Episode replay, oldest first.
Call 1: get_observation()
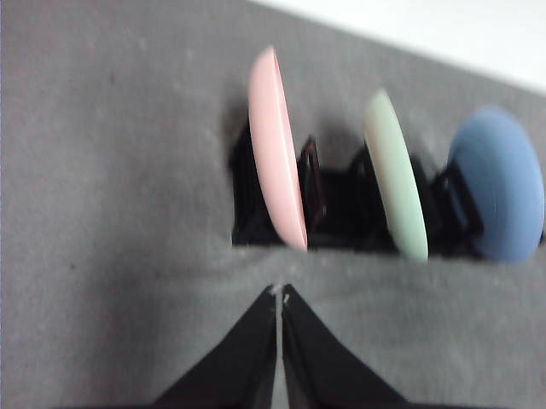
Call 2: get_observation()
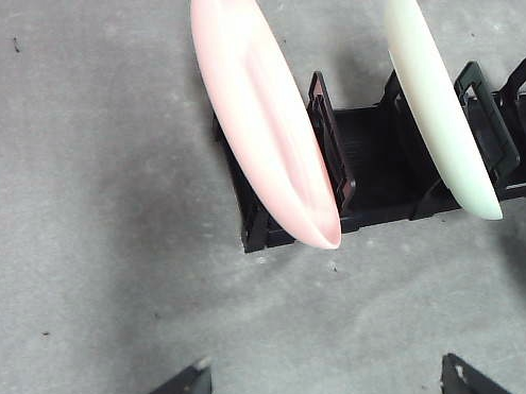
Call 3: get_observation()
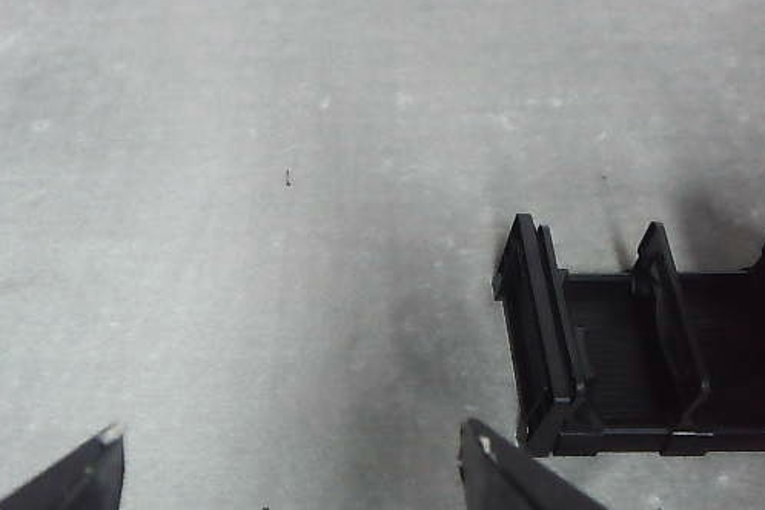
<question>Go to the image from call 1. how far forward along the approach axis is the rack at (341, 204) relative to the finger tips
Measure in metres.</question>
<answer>Looks like 0.362 m.</answer>
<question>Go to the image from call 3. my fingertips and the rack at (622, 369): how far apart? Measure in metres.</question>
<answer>The gap is 0.367 m.</answer>
